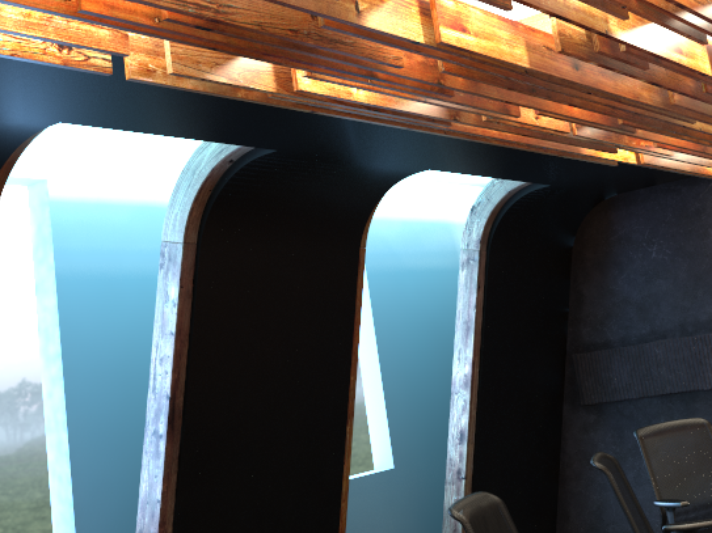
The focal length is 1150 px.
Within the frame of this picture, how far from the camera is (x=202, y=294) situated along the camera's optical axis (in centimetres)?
667

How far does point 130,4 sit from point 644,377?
7.52 metres

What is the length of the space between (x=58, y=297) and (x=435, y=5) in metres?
3.91

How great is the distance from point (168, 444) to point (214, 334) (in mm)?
653

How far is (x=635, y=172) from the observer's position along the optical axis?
29.3 ft

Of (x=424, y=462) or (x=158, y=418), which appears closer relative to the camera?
(x=158, y=418)

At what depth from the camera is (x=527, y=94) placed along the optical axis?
17.2 feet

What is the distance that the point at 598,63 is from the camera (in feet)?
15.9

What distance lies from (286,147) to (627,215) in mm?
4860

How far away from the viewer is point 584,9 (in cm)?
429

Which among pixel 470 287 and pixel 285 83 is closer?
pixel 285 83

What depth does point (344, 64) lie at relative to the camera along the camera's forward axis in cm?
442

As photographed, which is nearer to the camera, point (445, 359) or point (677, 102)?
point (677, 102)

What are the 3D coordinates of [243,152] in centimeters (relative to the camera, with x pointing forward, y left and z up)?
(639, 63, 63)

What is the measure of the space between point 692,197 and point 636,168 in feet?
4.46

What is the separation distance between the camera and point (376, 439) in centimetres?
990

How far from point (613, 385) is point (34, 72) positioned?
23.3ft

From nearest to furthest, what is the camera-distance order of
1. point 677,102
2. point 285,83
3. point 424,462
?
point 285,83 → point 677,102 → point 424,462

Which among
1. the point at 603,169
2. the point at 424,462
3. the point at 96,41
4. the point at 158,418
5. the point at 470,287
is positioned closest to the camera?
the point at 96,41

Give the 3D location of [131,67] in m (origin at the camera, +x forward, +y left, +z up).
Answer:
(4.17, 0.82, 0.73)

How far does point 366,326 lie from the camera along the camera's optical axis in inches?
392

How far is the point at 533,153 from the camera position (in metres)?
7.47

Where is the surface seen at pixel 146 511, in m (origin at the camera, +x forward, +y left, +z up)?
(6.68, 1.16, -1.34)
